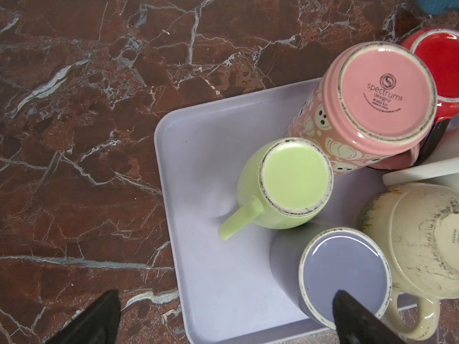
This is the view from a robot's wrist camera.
Is the straight-line separation between the lilac tray at column 239, row 313 and the gripper's fingertips at most 20 cm?
[A] Yes [B] No

[A] Yes

Which horizontal direction in the frame leads the green mug at column 285, row 180 to the pink mug at column 366, row 115?
[A] left [B] right

[B] right

to bring the lilac tray at column 239, row 313 to the green mug at column 285, row 180, closer to camera or farther from camera?
[A] farther [B] closer

[B] closer

